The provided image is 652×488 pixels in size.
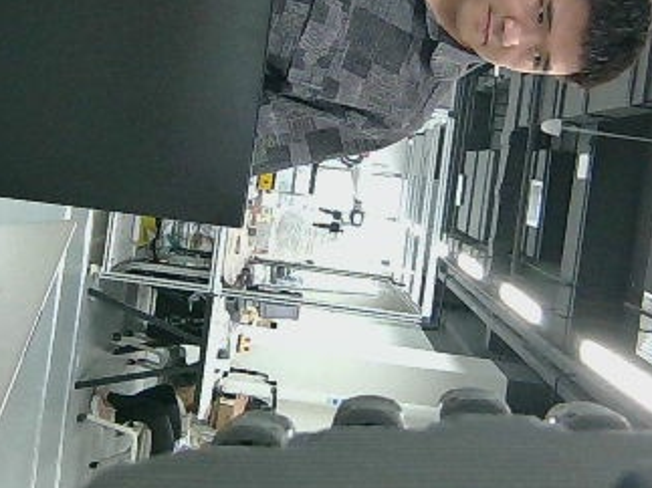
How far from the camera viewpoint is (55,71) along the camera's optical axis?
0.766 meters

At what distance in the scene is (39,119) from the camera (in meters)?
0.774

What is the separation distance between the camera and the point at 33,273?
0.940m

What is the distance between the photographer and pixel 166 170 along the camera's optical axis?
779mm

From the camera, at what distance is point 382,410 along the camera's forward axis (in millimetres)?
137

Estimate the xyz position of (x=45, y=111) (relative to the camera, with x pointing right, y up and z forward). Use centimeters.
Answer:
(-23.6, 11.1, 77.3)

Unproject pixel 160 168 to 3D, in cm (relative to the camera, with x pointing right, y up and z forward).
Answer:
(-13.9, 6.4, 77.8)

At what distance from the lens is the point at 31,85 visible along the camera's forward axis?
0.769 m

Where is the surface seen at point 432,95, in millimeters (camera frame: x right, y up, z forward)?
(142, 198, 1243)

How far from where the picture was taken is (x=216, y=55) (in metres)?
0.760

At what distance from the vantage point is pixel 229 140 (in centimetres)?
77.3

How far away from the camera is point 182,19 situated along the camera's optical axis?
75.5 centimetres
